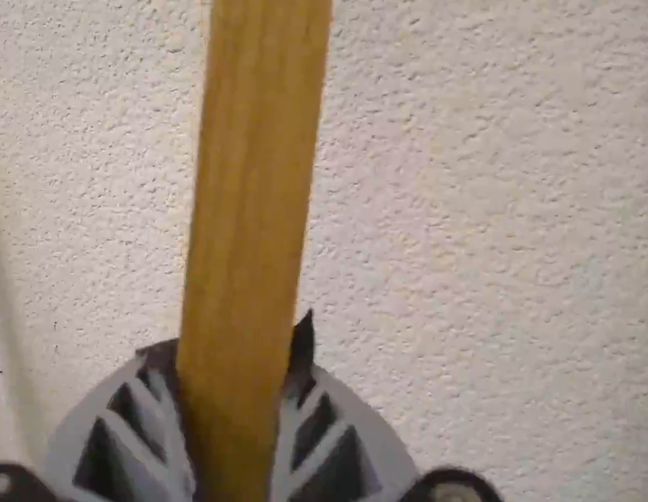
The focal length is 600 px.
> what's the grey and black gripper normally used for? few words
grabbing and holding objects
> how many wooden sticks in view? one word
One
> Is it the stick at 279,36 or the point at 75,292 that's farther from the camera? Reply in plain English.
The farther one is the point at 75,292.
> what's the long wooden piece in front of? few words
a bumpy off-white surface
